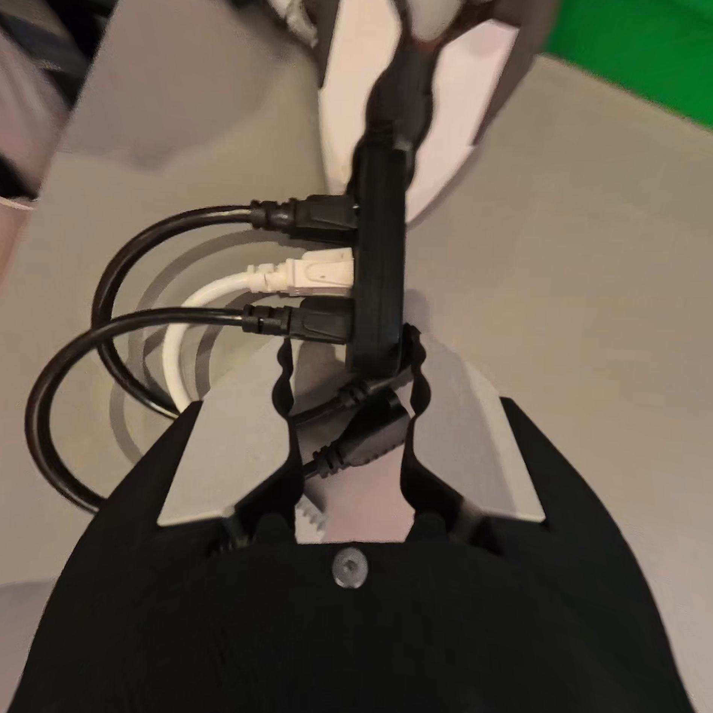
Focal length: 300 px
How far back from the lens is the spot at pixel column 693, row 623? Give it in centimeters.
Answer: Close to 21.7cm.
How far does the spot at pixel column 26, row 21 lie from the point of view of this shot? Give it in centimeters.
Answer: Somewhere near 64.1cm.
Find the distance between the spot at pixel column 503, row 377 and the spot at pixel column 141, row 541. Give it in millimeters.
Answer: I get 212mm.
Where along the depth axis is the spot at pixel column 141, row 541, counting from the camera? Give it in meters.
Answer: The spot at pixel column 141, row 541 sits about 0.058m away.
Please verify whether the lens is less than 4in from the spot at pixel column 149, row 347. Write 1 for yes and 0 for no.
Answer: 0
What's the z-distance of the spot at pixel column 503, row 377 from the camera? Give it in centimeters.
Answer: About 21.2cm from the camera.
